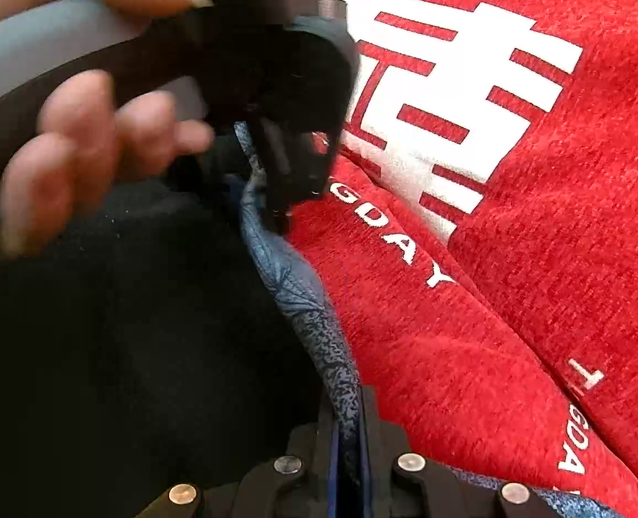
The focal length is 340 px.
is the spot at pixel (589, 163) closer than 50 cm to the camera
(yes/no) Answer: yes
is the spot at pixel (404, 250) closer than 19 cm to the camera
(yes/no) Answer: no
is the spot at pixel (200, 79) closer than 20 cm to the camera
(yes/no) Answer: yes
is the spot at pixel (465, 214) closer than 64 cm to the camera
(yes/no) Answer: yes
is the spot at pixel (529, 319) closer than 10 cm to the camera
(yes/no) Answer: no
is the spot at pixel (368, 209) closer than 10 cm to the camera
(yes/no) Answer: no
